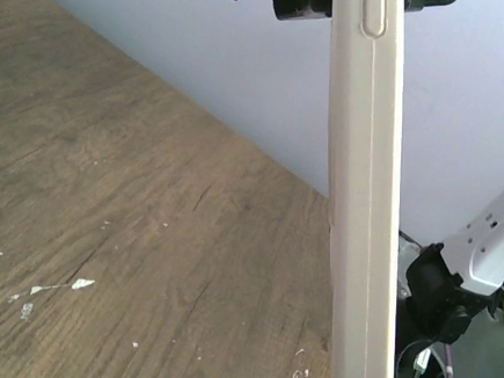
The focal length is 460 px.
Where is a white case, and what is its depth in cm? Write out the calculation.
Position in the image: (366, 77)
Opposite edges: (330, 203), (397, 204)
Size in pixels = sqrt((397 - 330)^2 + (204 - 203)^2) = 67 px
Physical size: about 1.3 cm
Distance = focal length * physical size / size in pixels = 460 * 1.3 / 67 = 8.9 cm
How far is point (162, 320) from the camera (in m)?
0.408
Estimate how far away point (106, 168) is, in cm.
49.2
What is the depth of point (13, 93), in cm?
48.3
